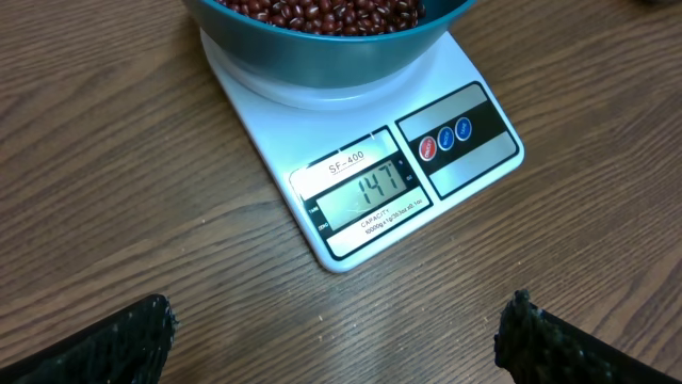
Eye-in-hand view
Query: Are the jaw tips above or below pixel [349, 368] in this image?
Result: above
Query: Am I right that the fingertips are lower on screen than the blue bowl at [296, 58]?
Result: yes
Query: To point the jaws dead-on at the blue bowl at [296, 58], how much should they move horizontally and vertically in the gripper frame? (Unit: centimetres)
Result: left: 1.8 cm, then up: 5.9 cm
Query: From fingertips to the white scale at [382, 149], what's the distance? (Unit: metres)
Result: 0.128 m
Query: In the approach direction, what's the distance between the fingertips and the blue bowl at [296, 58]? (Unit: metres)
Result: 0.081 m
